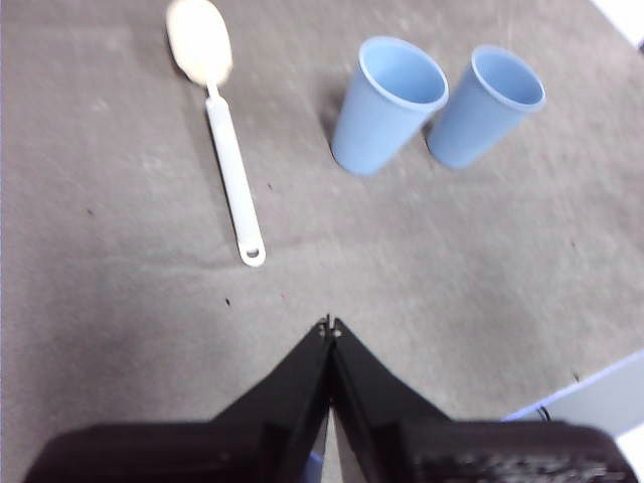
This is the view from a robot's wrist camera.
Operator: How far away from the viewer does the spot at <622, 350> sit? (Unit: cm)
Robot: About 45.5 cm.
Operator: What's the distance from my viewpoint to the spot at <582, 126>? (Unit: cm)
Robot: About 65.2 cm.
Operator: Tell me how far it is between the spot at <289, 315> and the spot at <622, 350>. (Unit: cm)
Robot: About 34.1 cm.
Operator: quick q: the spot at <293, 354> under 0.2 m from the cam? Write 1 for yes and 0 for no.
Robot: 1
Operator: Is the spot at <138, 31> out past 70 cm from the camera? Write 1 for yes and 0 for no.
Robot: 0
